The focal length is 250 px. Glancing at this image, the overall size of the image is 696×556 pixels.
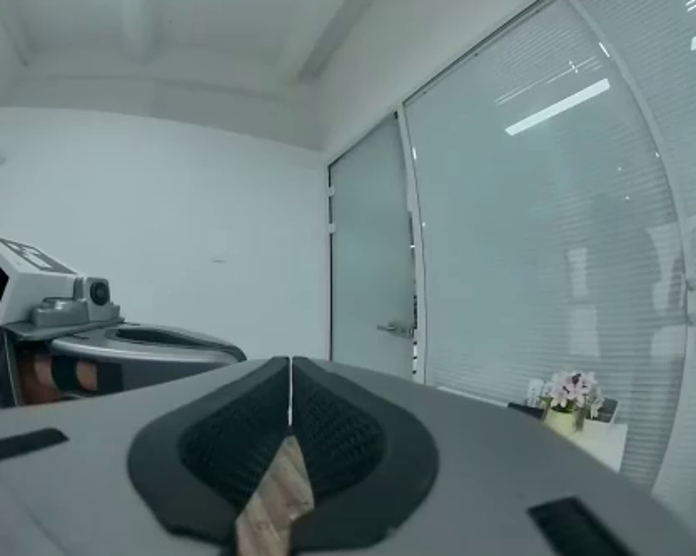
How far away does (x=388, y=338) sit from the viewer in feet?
5.077

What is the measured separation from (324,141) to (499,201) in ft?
5.674

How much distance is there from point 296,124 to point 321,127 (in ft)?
0.881

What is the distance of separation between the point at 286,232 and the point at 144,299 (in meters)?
1.194

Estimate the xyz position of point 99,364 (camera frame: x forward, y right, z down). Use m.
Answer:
(0.088, -0.119, 0.051)

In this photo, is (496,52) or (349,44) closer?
(496,52)

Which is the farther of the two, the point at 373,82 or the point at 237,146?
the point at 237,146

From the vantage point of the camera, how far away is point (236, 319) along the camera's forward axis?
175.4cm

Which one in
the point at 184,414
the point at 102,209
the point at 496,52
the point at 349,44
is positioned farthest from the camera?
the point at 349,44

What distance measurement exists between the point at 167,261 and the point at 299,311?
1.081 metres

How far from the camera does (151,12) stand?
889mm

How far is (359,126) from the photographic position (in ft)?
5.605

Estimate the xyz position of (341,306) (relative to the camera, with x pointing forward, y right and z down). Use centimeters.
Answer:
(199.8, -4.9, 22.2)

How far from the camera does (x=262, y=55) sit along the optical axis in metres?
1.786

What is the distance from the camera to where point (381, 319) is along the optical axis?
1.598 metres

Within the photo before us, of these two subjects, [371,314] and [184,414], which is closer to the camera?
[184,414]

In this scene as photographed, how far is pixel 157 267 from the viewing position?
1.457 metres

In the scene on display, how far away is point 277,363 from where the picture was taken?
0.341 ft

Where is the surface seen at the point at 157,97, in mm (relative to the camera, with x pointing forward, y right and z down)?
(1362, -1543, -1480)

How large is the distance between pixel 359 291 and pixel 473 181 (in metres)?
1.011

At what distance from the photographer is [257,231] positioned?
6.027 ft

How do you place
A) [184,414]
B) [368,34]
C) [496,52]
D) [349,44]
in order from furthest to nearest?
[349,44]
[368,34]
[496,52]
[184,414]

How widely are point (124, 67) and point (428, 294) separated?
117.91 inches
